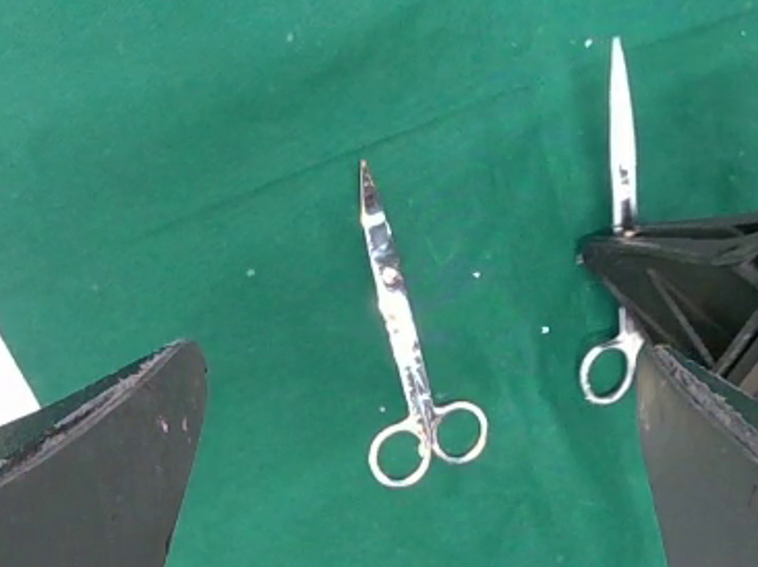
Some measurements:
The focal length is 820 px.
forward distance from the fingertips along the approach axis to the scissors at 423,419 (cm): 8.6
